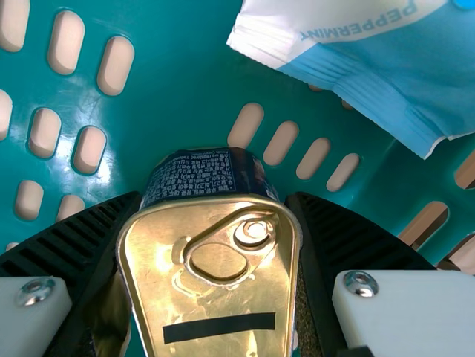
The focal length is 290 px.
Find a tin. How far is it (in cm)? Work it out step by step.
Pixel: (208, 256)
Endpoints: (118, 252), (297, 252)
Apparent size = 297 - 118 = 179 px
Real size ≈ 5.6 cm
Depth = focal length * real size / apparent size = 290 * 5.6 / 179 = 9.1 cm
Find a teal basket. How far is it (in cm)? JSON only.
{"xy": [182, 100], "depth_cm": 11.7}
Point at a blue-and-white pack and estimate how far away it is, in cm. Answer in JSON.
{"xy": [396, 57], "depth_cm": 8.0}
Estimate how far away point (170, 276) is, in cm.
9.4
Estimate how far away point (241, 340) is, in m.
0.11
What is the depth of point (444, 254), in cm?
10.2
